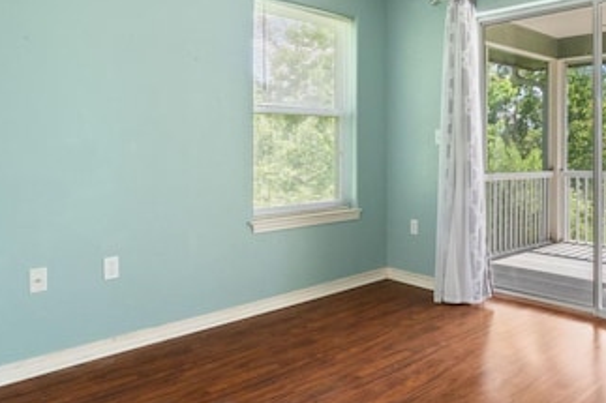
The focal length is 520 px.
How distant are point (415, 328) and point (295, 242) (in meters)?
1.08

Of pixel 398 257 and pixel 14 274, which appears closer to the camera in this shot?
pixel 14 274

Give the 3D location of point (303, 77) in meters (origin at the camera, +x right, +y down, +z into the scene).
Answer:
(0.02, -0.92, 3.83)

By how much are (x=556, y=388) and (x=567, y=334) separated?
74 cm

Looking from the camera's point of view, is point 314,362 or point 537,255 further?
point 537,255

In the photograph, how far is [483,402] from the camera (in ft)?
7.43

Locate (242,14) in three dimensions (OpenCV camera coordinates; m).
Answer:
(-0.37, -1.23, 3.43)

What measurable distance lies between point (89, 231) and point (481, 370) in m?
2.15

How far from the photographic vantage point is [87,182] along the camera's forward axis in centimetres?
302

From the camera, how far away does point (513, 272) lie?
4.33m

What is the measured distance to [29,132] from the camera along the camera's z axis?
2830 millimetres

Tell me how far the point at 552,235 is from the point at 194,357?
148 inches

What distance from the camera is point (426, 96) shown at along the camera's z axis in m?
3.96

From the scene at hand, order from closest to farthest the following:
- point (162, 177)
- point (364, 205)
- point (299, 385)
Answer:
point (299, 385) < point (162, 177) < point (364, 205)

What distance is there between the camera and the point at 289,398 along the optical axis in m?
2.47

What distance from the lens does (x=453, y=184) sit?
363 cm

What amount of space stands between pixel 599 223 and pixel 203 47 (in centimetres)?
274

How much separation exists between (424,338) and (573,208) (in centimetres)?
278

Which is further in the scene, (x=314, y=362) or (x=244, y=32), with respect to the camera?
(x=244, y=32)

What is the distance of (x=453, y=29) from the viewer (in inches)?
140

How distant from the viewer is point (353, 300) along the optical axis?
3845mm

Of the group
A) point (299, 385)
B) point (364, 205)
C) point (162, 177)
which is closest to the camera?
point (299, 385)

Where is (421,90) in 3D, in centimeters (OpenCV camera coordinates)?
(95, -88, 400)
